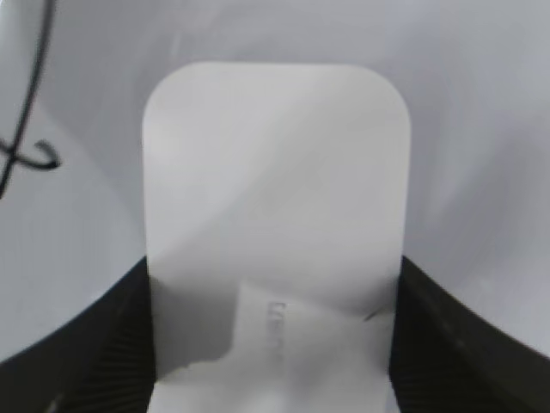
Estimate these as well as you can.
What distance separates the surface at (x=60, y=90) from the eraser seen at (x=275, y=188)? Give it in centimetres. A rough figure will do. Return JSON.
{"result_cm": 7}

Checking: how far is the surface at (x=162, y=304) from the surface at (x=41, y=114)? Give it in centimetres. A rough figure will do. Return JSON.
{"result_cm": 7}

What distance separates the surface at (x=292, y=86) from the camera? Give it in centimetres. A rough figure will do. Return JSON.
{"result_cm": 9}

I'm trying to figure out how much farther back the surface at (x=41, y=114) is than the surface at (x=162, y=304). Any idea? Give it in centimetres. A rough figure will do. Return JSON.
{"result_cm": 2}

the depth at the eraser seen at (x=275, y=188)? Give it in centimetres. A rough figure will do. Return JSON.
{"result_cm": 10}

